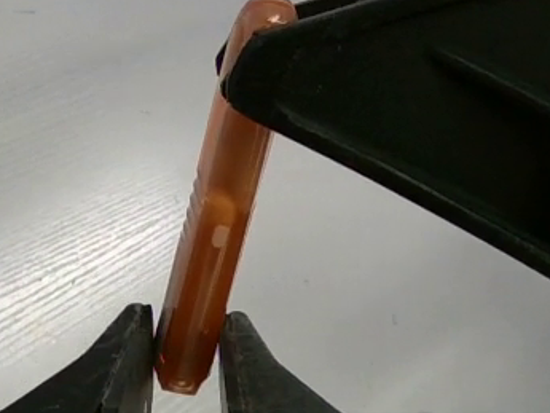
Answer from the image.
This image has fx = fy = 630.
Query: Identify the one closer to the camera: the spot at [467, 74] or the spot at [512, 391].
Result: the spot at [467, 74]
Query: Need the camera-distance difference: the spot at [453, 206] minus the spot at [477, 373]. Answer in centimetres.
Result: -31.4 centimeters
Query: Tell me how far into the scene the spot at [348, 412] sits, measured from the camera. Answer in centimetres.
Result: 37.5 centimeters
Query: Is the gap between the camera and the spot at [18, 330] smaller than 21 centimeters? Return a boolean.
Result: false
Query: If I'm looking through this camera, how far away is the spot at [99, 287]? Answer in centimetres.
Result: 34.7 centimeters
